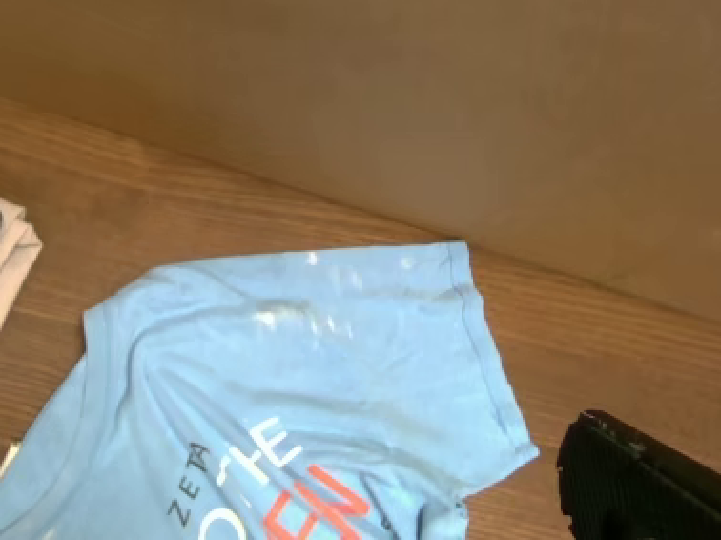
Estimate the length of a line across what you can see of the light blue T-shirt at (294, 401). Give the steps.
Physical span ~ 35.8 cm
Edge pixels: (46, 408), (512, 396)
Span in the image = sqrt((512 - 46)**2 + (408 - 396)**2) = 466 px
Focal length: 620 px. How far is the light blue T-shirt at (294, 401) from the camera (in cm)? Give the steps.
Depth = focal length * physical span / span in the image = 620 * 35.8 / 466 = 47.6 cm
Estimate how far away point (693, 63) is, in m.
0.330
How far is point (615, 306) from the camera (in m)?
0.580
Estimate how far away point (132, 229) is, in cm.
48.4
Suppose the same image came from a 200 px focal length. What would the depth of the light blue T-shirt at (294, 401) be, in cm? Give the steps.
Depth = focal length * physical span / span in the image = 200 * 35.8 / 466 = 15.4 cm
